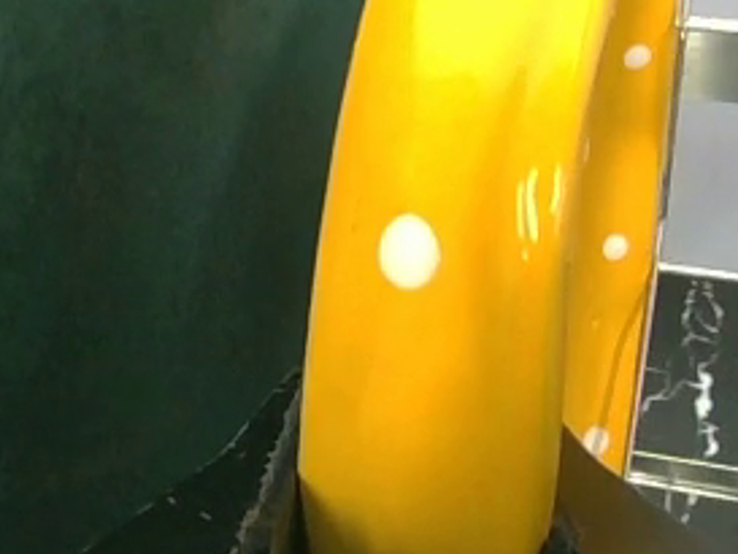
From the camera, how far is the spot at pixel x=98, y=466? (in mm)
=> about 148 millimeters
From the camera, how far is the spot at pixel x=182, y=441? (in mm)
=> about 170 millimeters
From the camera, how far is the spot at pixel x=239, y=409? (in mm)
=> about 186 millimeters
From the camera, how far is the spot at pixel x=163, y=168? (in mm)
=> about 153 millimeters
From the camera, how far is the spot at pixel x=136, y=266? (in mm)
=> about 150 millimeters
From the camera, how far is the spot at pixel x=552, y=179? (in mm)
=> about 87 millimeters
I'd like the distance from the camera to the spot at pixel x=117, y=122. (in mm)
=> about 141 millimeters
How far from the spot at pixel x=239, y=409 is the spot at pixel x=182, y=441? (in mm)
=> about 18 millimeters
